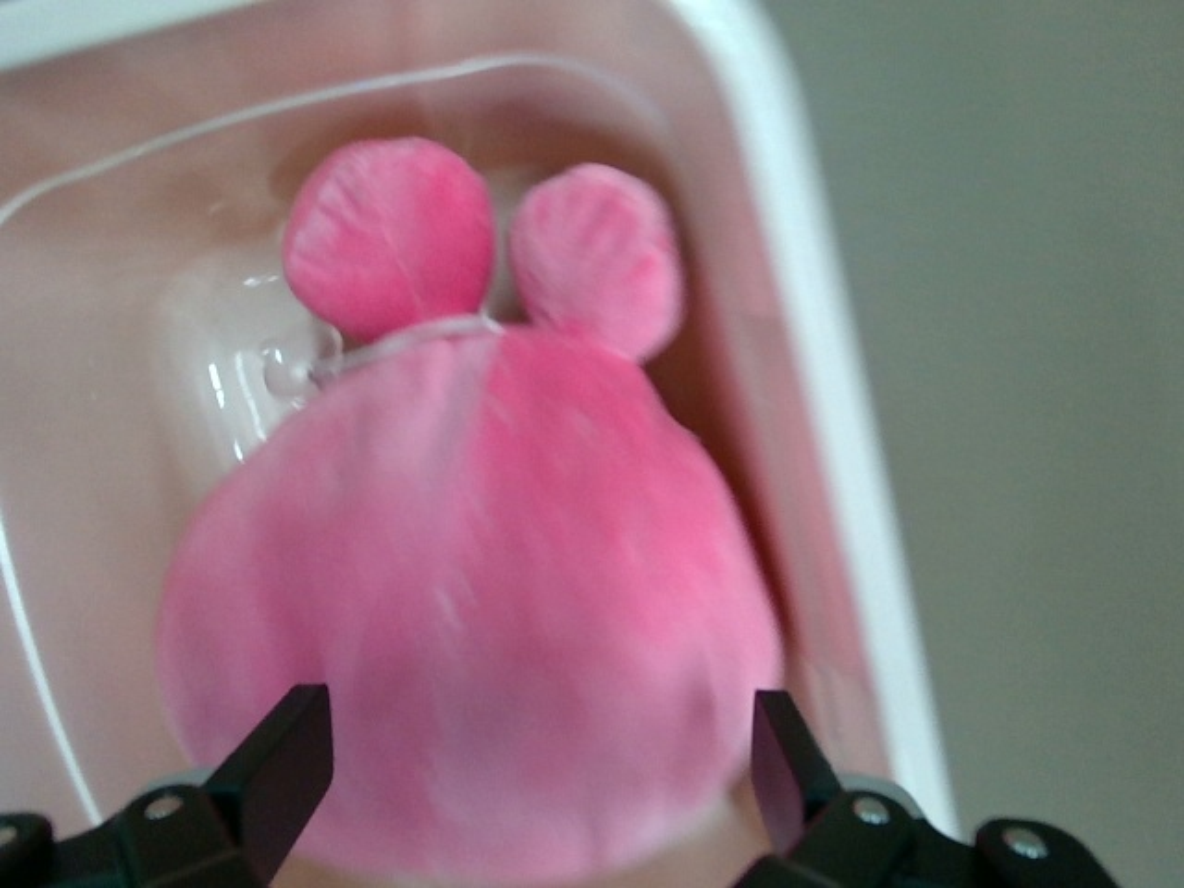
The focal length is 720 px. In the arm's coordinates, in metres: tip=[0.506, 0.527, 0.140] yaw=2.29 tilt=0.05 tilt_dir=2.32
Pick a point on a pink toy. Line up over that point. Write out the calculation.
Pink toy: pixel (483, 541)
Going straight down, the gripper lands at: (549, 706)
Offset right in the image ≈ -0.014 m
Offset up in the image ≈ 0.037 m
Image right, in the arm's axes = (cos(yaw), sin(yaw)) = (cos(2.29), sin(2.29)) = (-0.659, 0.752)
Image up, in the arm's axes = (-sin(yaw), cos(yaw)) = (-0.752, -0.659)
Move = offset right × image right + offset up × image up = -0.014 × (-0.659, 0.752) + 0.037 × (-0.752, -0.659) = (-0.019, -0.035) m
Goal = tip + move = (0.506, 0.527) + (-0.019, -0.035) = (0.487, 0.492) m
Length of the move = √((-0.019)² + (-0.035)²) = 0.040 m
Lined up already (within 0.02 m)? 0.040 ≥ 0.02, so no
